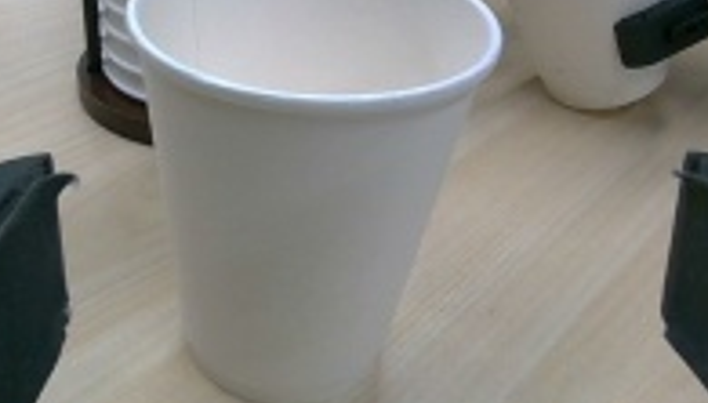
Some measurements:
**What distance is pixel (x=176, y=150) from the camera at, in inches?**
6.8

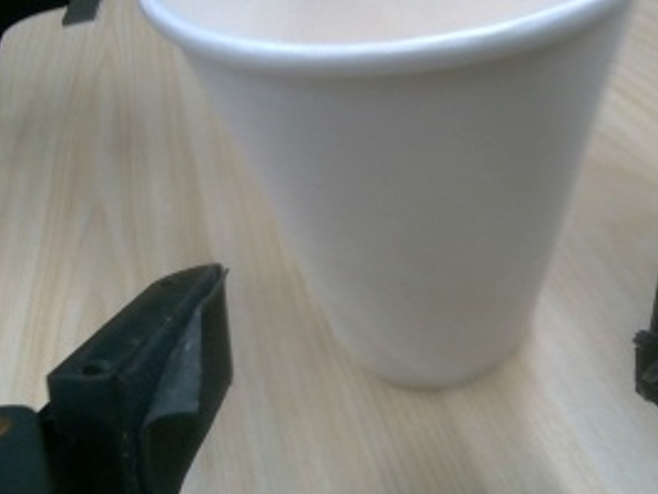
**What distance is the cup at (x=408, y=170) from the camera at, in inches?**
3.2

